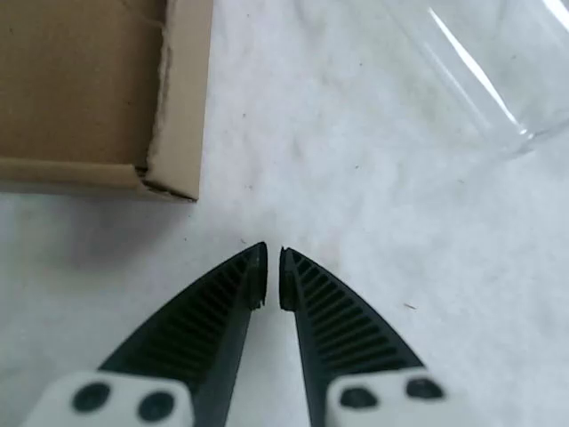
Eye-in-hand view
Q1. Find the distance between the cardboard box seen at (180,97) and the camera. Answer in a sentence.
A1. Seen from the camera, the cardboard box seen at (180,97) lies at a depth of 11.4 centimetres.

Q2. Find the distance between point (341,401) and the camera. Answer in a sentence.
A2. Seen from the camera, point (341,401) lies at a depth of 7.5 centimetres.

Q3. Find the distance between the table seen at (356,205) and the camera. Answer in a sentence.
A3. Seen from the camera, the table seen at (356,205) lies at a depth of 15.5 centimetres.

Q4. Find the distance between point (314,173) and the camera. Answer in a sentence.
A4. Seen from the camera, point (314,173) lies at a depth of 15.7 centimetres.

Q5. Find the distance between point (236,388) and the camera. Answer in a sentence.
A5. Seen from the camera, point (236,388) lies at a depth of 14.9 centimetres.

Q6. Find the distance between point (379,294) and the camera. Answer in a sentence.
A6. Seen from the camera, point (379,294) lies at a depth of 15.3 centimetres.

